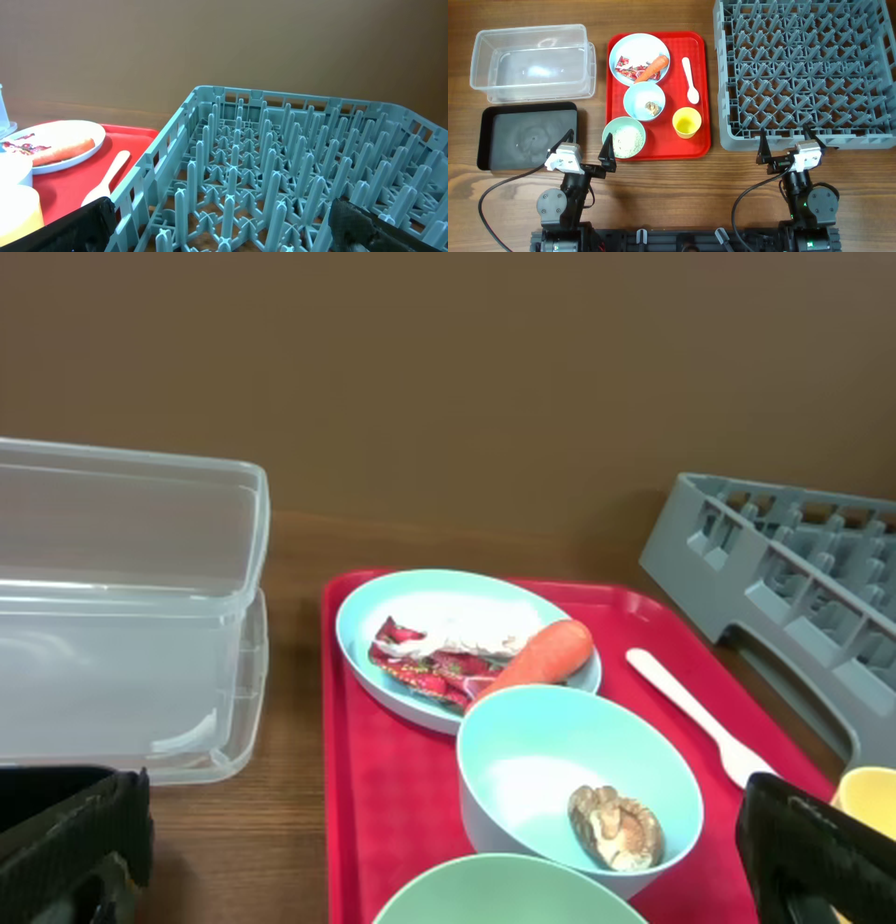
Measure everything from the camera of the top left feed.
| straight-line distance the tray at (77, 178) to the spot at (101, 131) | 13.3 centimetres. |
| nearer item, the tray at (77, 178) vs the spot at (168, 62) | The tray at (77, 178). |
| the spot at (122, 205) to the spot at (348, 93) straight line | 55.9 centimetres. |
| nearer the camera, the spot at (101, 131) or the spot at (348, 93) | The spot at (101, 131). |
